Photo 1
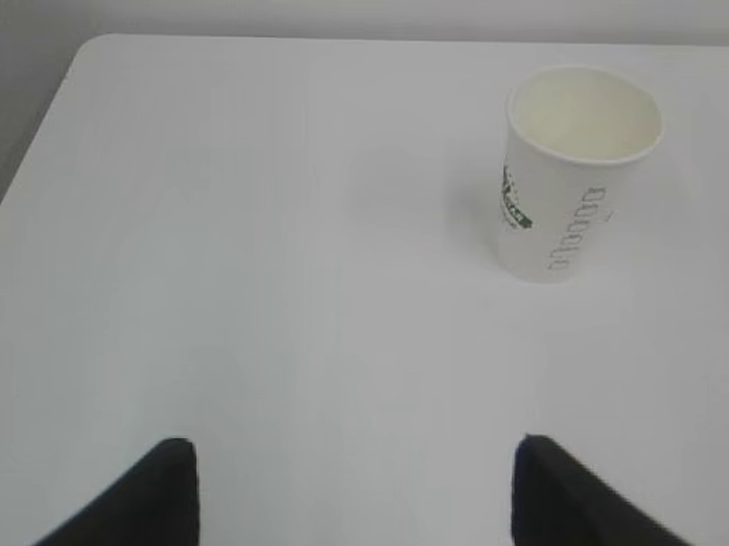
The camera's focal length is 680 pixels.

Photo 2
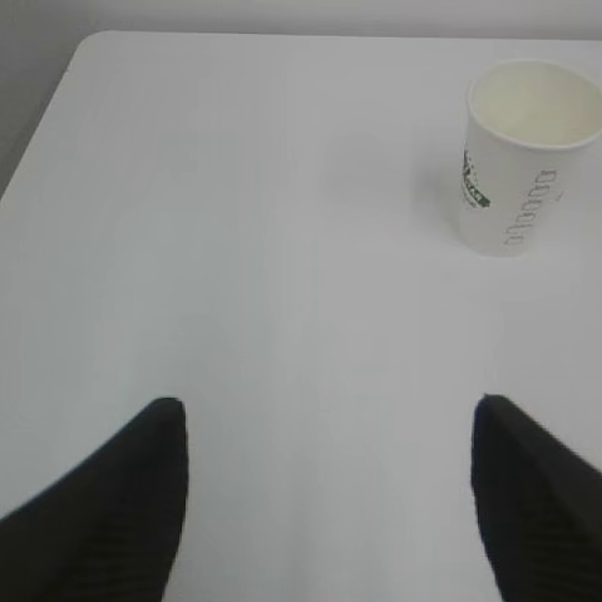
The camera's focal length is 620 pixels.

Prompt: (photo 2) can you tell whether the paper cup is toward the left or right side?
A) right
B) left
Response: A

